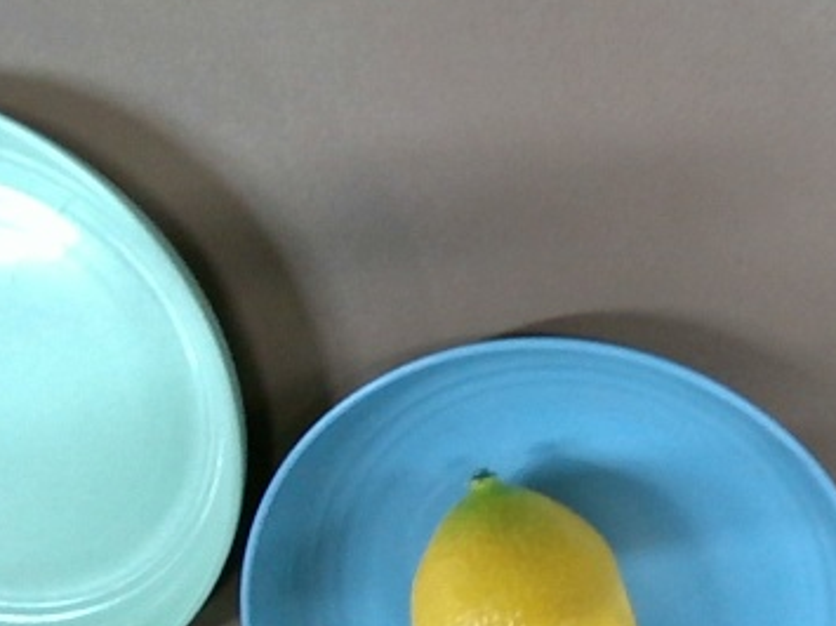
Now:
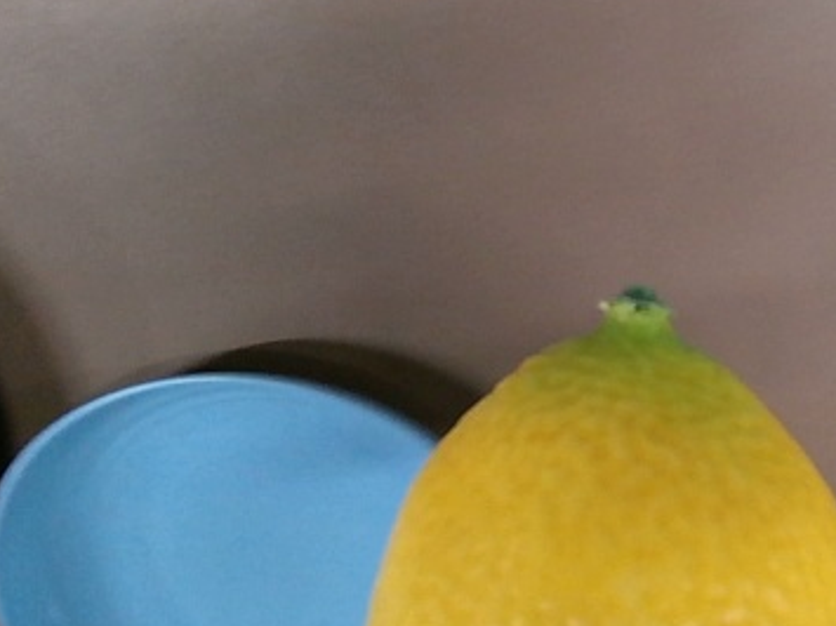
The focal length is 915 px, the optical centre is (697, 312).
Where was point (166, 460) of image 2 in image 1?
[444, 459]
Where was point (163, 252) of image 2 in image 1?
[456, 216]
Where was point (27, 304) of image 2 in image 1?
[301, 284]
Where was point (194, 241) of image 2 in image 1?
[492, 200]
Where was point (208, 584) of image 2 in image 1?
hidden
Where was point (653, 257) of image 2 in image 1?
out of view
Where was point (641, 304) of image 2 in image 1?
moved
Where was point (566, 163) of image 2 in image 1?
out of view
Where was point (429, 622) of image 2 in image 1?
moved
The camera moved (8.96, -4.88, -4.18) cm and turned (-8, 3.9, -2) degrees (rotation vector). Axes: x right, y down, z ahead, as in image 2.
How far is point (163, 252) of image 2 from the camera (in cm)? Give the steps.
Match in image 1: (456, 216)
Lens distortion: small
Without the rotation = (456, 216) rotated by (8, -3.9, 2) degrees = (387, 71)
Disparity in x = 387 - 163 = 224 px
Pixels from centre = 387 - 697 = -310 px
Depth = (focal length · move right - pixels from centre · move ahead) / disparity = (915 · 8.96 - (-310) · (-4.18)) / 224 = (8198.4 - 1295.8) / 224 = 6902.6 / 224 = 30.8 cm
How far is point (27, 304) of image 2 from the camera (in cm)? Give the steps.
Match in image 1: (301, 284)
Lens distortion: too large to triangulate
Estimated depth ≈ 30.7 cm
